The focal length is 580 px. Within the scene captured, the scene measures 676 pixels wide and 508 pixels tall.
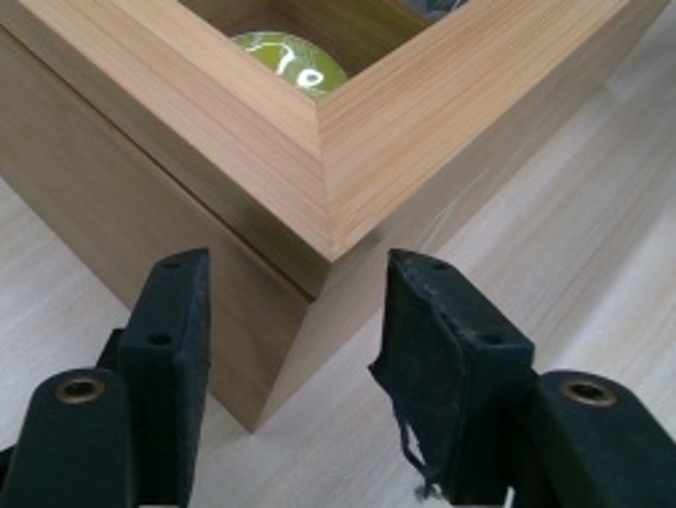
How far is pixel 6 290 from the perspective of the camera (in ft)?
0.52

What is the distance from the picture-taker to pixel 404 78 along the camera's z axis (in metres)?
0.11

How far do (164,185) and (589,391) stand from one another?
0.08 metres

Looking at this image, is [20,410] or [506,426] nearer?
[506,426]

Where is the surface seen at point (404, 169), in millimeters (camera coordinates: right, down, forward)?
(11, -14, 101)

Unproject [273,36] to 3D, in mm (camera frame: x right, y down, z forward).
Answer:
(-18, -59, 158)

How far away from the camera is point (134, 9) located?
107mm

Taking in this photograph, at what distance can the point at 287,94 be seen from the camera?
0.338ft

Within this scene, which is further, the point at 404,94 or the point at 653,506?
the point at 404,94

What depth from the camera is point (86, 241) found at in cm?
15.6

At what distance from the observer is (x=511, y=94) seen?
0.390 feet

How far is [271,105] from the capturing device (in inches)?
3.97

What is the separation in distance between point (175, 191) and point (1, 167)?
0.11m

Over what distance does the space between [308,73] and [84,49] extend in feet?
0.22

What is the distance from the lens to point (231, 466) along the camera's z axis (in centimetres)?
14.9

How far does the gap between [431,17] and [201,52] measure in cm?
10.8

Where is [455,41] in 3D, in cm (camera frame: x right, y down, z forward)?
(2.3, -4.3, 12.3)

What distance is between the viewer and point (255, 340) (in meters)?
0.12

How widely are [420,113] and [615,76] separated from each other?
214 mm

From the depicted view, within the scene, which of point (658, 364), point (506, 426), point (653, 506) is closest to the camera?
point (653, 506)

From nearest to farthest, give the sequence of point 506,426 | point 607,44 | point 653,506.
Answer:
point 653,506 < point 506,426 < point 607,44

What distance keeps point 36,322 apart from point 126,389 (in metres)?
0.11

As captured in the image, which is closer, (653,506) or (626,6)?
(653,506)
